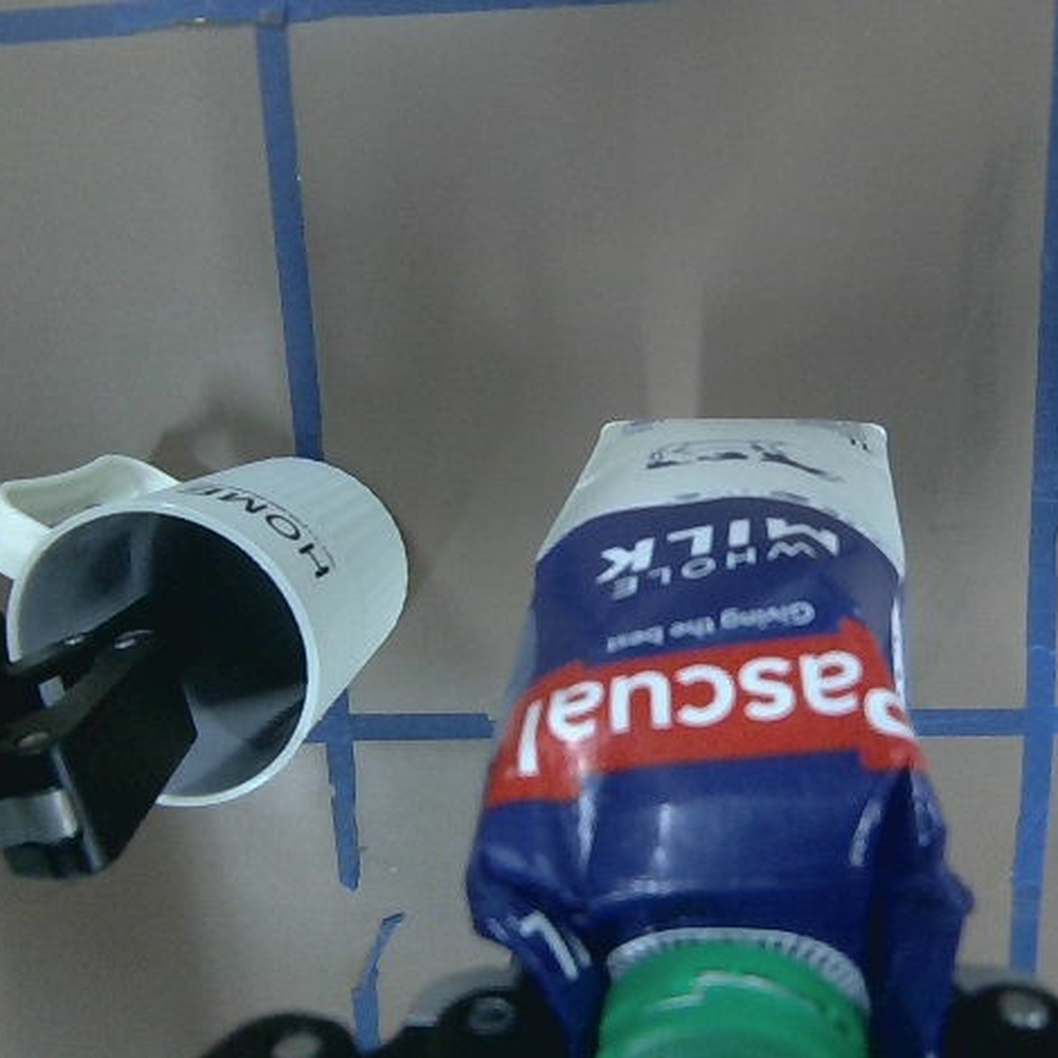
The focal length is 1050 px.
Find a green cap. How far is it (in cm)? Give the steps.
Pixel: (703, 1011)
Edge pixels: (604, 1010), (856, 1010)
Size in the image = 856 - 604 = 252 px
Real size ≈ 2.7 cm
Depth = focal length * real size / size in the image = 1050 * 2.7 / 252 = 11.2 cm
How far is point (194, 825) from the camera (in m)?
0.39
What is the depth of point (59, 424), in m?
0.36
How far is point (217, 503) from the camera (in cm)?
27.5
